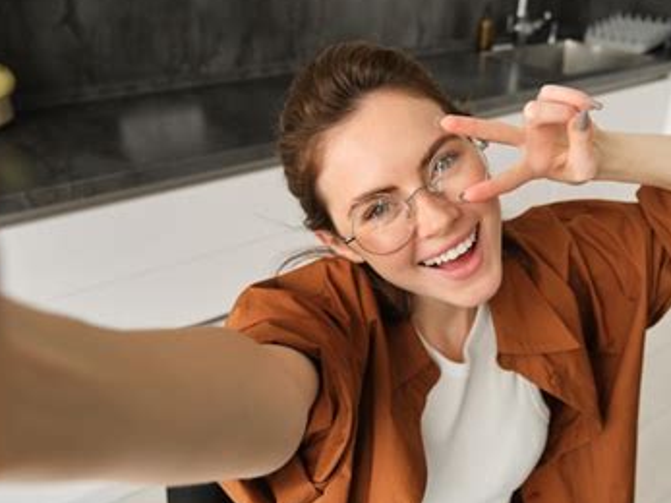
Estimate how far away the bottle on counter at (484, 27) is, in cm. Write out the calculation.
Endpoints: (488, 3), (484, 51)
True size: about 21.2 cm
Apparent size = sqrt((488 - 484)^2 + (51 - 3)^2) = 48 px
Focal length: about 640 px
Depth = focal length * true size / apparent size = 640 * 21.2 / 48 = 282.7 cm
